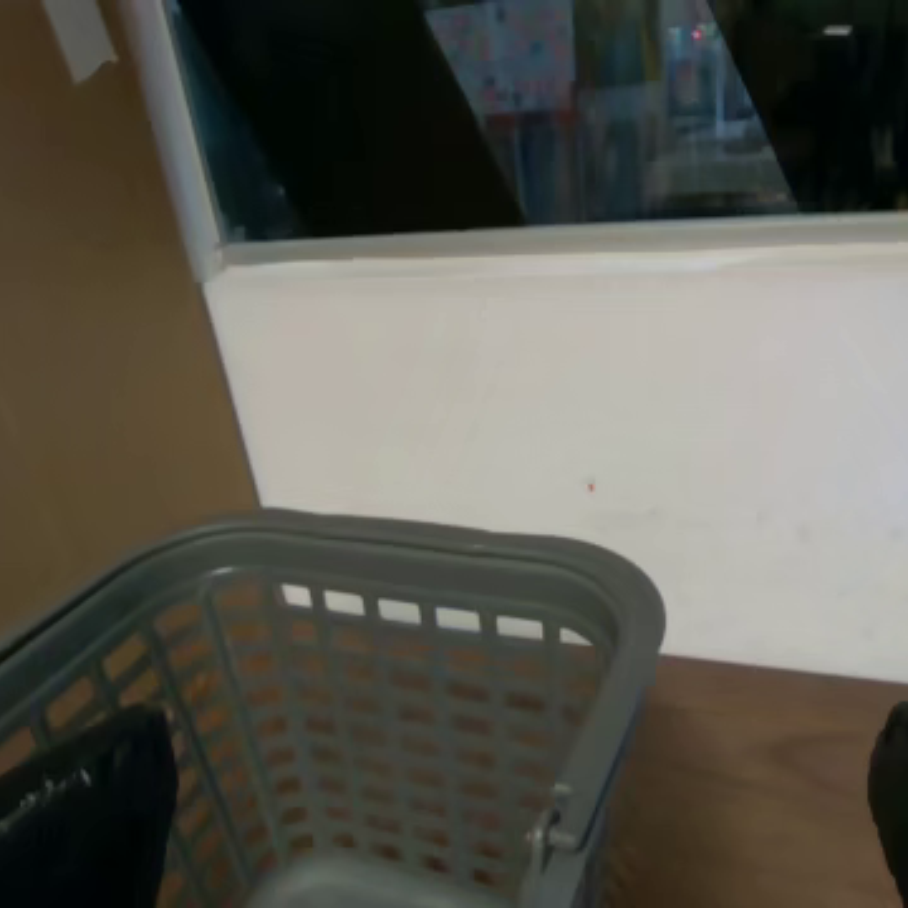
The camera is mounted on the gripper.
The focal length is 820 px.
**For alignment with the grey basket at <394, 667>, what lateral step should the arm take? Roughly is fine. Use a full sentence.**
Laterally, the grey basket at <394, 667> lies away from the gripper tips by 7 centimeters to the left.

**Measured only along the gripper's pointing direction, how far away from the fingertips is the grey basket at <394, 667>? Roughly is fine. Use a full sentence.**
The remaining forward travel before the fingers are even with the grey basket at <394, 667> is 28 centimeters.

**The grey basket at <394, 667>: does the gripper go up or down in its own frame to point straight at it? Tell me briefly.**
Move down.

